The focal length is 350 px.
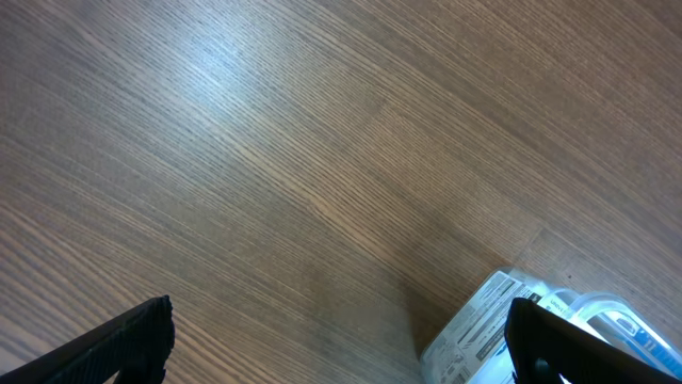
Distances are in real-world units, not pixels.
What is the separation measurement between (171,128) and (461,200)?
22.3cm

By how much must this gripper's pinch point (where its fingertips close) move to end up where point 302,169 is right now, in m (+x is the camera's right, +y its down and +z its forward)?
(-0.029, -0.051, 0.162)

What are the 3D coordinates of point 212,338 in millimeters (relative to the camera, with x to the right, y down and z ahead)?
(-98, 110, 261)

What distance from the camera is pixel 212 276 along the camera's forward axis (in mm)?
257

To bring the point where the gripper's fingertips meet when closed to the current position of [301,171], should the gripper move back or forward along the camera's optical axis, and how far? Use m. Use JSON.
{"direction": "forward", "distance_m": 0.162}

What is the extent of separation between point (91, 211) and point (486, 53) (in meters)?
0.32

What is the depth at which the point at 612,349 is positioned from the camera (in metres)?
0.07

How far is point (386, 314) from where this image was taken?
271 millimetres

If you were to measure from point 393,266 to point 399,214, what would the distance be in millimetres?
40

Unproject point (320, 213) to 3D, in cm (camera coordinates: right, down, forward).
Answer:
(-1.7, 1.6, 26.1)

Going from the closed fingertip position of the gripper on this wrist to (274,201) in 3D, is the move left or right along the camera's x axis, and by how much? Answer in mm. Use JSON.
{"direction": "left", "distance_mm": 49}

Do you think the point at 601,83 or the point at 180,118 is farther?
the point at 601,83

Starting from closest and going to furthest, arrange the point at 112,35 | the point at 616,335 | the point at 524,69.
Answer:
the point at 112,35, the point at 524,69, the point at 616,335

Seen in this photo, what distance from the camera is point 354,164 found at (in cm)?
26.0

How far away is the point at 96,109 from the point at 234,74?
0.10 m

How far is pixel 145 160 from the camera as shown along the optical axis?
9.71 inches

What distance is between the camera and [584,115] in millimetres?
273

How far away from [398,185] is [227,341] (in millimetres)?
176

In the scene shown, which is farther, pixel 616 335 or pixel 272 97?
pixel 616 335

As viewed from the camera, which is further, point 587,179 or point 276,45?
point 587,179

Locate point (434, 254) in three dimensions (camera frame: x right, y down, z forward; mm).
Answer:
(72, 48, 271)

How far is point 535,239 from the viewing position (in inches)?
10.92

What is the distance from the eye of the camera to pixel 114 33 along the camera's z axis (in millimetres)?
239

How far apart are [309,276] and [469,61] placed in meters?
0.20

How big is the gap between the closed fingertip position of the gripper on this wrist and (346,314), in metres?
0.18

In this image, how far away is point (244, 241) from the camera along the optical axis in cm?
25.7

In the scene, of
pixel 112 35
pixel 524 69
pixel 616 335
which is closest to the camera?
pixel 112 35
